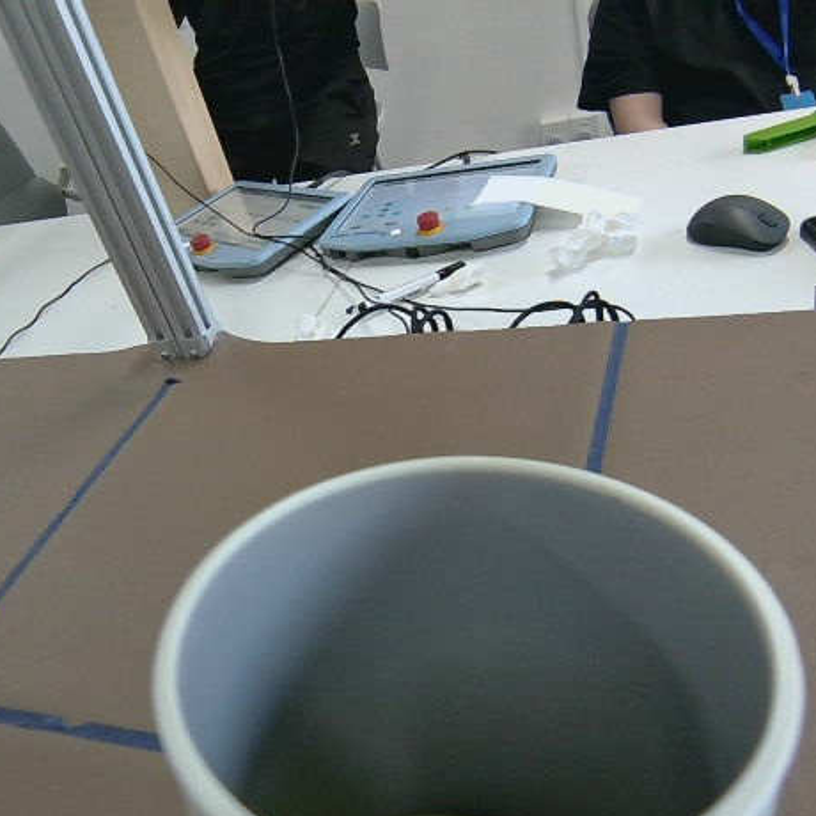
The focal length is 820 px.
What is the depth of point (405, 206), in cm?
113.8
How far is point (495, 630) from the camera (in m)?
0.179
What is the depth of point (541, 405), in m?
0.591
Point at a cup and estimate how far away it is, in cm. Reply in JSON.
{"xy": [470, 682], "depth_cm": 18.5}
